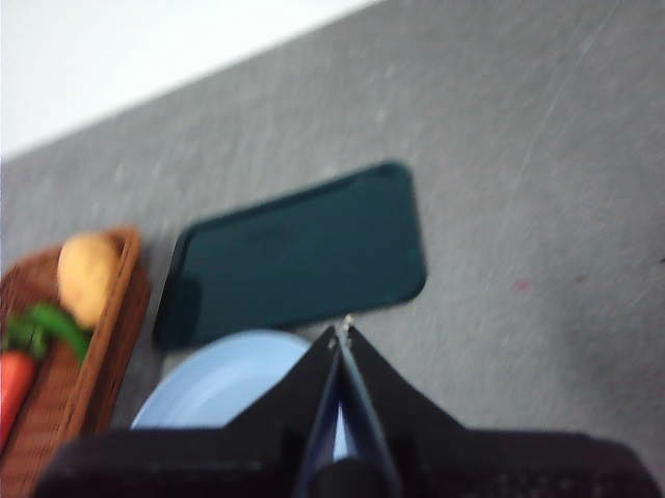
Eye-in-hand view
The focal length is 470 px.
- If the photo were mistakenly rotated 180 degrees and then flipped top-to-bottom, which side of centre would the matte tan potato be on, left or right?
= right
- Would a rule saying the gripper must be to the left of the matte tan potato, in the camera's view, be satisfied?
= no
